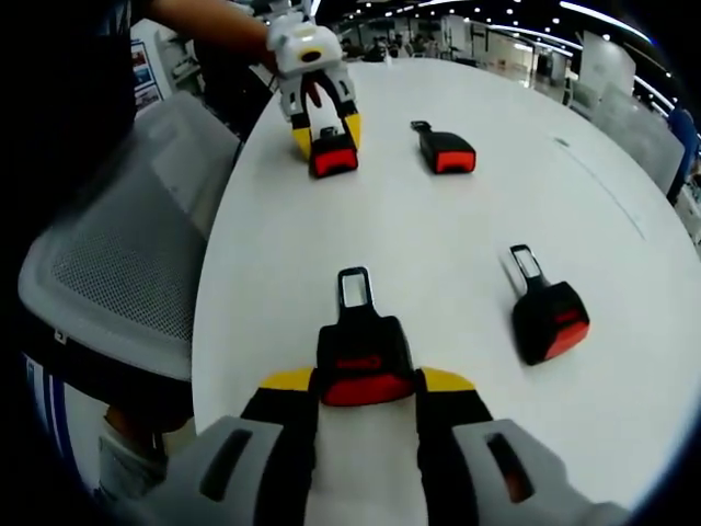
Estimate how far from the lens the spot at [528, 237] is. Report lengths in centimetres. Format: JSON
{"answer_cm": 16.4}

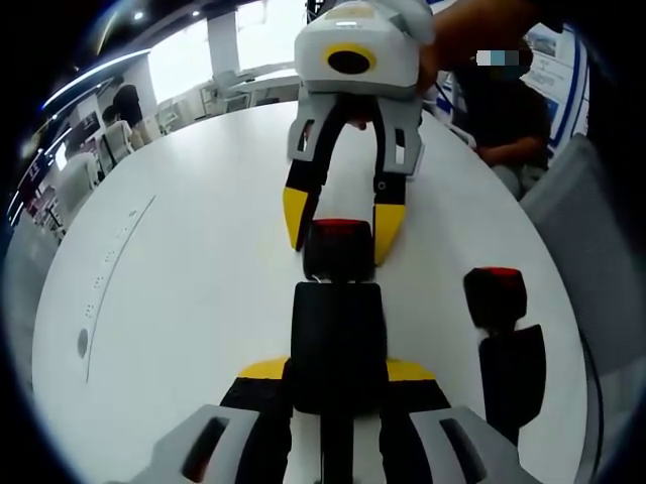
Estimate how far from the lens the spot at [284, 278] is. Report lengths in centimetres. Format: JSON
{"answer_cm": 16.1}

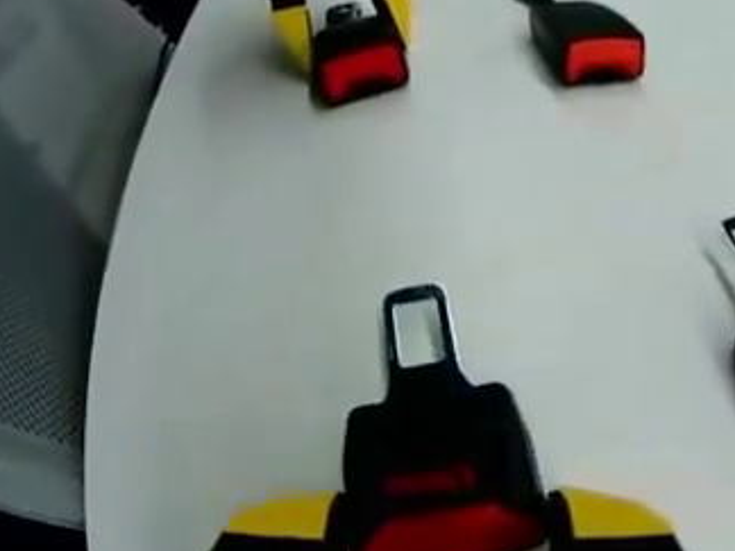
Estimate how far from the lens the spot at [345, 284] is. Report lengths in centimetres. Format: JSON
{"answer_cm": 17.9}

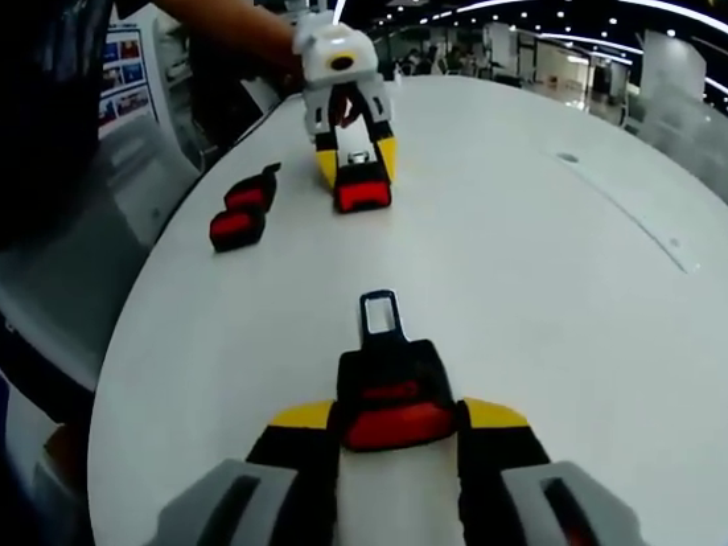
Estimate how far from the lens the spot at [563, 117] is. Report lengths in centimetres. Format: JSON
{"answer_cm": 55.3}

